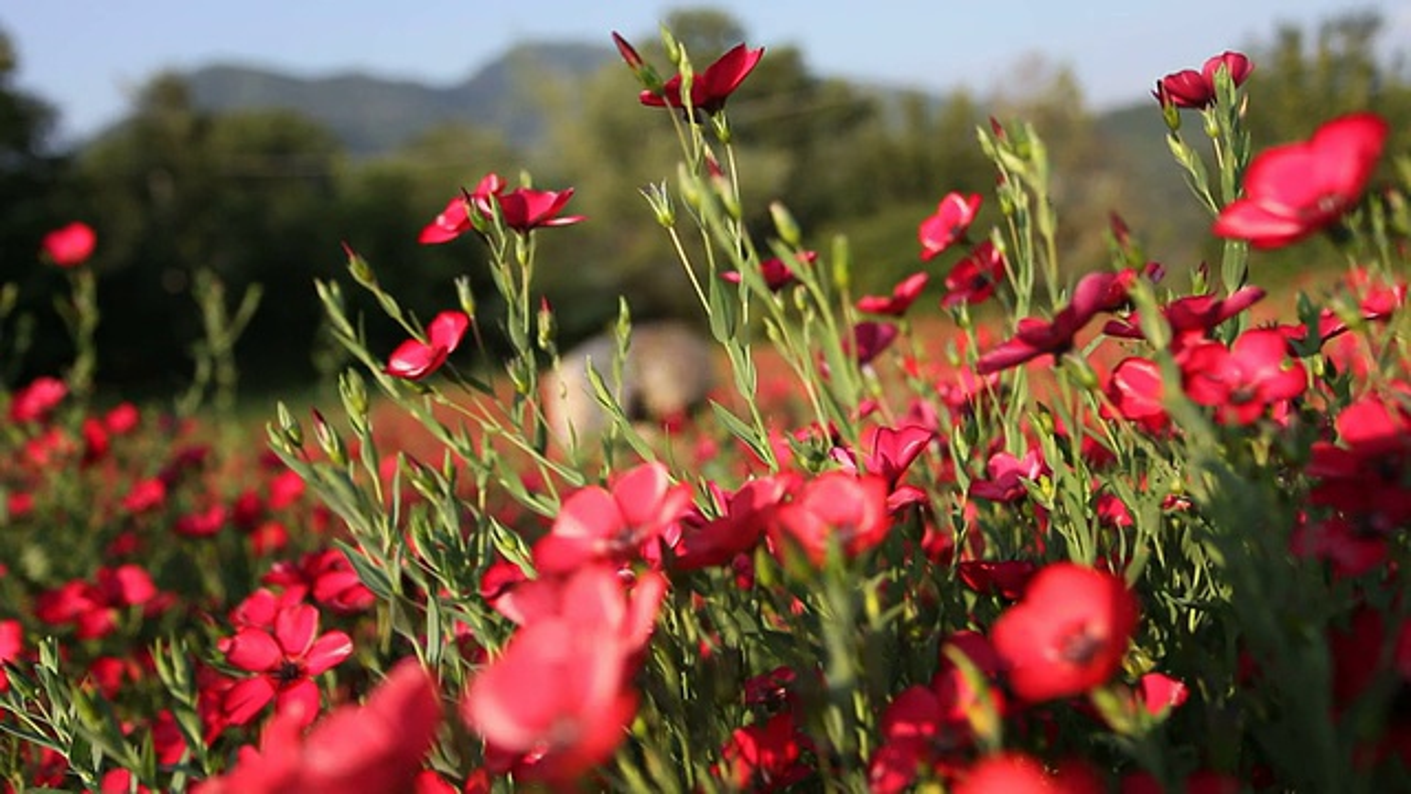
depth at the red flower at (565, 676) ... 27.8 centimetres.
depth at point (115, 589) ... 33.7 centimetres.
depth at point (1368, 501) ... 28.6 centimetres.
depth at point (1107, 545) ... 29.6 centimetres.
depth at point (649, 499) ... 28.9 centimetres.
